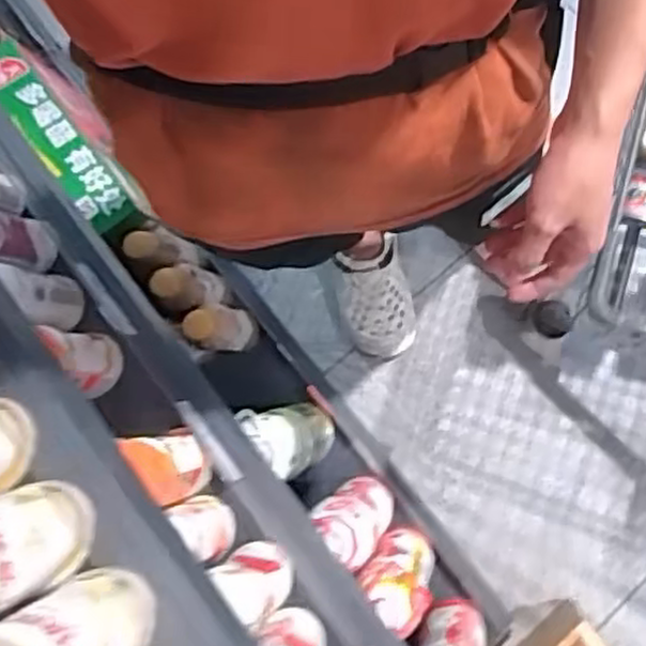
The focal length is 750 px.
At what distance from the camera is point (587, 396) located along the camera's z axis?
129.1 centimetres

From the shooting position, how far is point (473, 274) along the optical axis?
134.3cm

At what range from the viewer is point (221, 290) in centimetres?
121.8

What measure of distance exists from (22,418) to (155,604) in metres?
0.15

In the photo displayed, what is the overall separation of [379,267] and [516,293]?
73.2 centimetres

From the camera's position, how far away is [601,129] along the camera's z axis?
16.70 inches

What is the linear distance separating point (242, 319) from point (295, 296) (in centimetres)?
21.7

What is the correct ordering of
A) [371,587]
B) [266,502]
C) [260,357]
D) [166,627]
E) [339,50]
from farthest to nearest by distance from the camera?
[260,357] → [371,587] → [266,502] → [166,627] → [339,50]

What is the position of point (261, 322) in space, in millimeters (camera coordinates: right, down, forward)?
(-88, -10, 1264)

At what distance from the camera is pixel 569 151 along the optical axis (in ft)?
1.43

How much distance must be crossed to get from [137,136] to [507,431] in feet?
3.30

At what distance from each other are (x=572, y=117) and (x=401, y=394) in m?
0.95

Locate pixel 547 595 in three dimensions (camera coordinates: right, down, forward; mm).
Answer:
(375, 439, 1286)

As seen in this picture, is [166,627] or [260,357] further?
[260,357]

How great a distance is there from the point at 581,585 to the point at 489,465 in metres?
0.24

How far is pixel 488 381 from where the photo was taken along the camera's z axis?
1.33 meters

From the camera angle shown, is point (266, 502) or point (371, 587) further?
point (371, 587)

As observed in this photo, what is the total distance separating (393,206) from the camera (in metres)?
0.54

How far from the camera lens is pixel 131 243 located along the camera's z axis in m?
1.12

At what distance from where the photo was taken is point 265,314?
4.214 feet

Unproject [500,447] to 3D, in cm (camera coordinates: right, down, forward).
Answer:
(31.0, 21.1, 132.2)

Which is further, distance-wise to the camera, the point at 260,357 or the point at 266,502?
the point at 260,357

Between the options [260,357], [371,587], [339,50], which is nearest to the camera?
[339,50]
